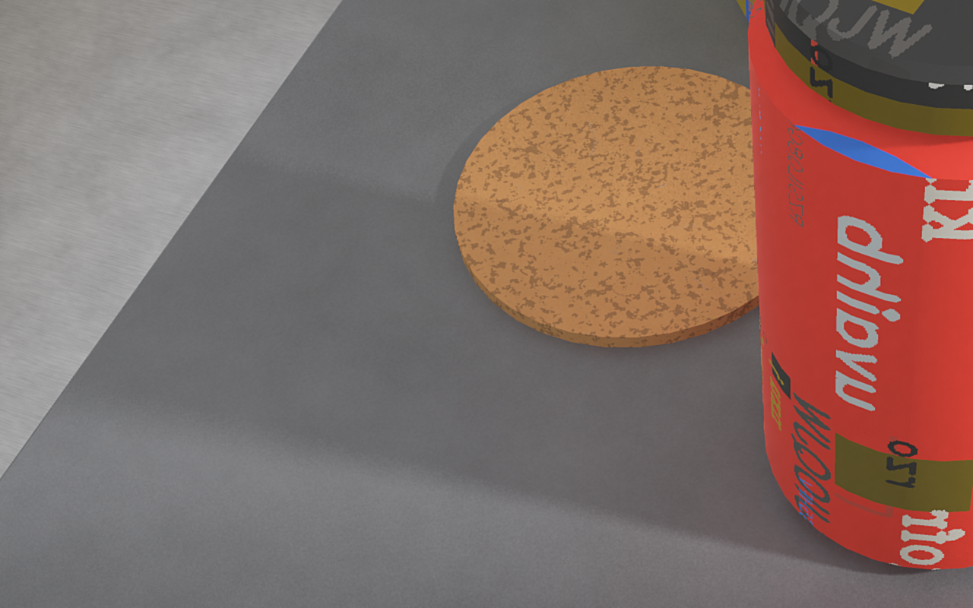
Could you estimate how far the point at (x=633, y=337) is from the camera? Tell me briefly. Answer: Looks like 423mm.
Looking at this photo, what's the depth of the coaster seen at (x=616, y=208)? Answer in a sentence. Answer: That's 450mm.
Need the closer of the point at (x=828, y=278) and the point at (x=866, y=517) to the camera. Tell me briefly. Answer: The point at (x=828, y=278), by the look of it.
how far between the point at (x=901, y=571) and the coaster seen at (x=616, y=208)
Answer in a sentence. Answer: The distance is about 122mm.
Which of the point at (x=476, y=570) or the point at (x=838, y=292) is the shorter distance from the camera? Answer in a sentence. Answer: The point at (x=838, y=292) is nearer.
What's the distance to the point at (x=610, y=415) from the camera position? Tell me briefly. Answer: Approximately 415mm.
